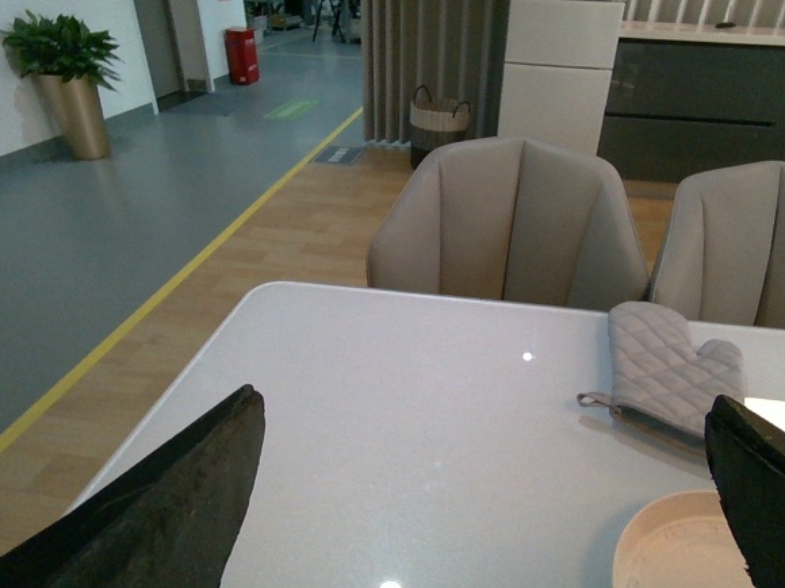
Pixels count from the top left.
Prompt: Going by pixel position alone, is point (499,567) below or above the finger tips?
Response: In the picture, point (499,567) is below the finger tips.

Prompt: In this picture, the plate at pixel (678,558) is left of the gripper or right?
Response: The plate at pixel (678,558) is positioned to the gripper's right.

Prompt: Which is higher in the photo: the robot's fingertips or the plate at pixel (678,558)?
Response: The robot's fingertips are higher in the photo.

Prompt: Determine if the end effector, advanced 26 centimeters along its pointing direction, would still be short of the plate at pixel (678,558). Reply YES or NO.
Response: NO.

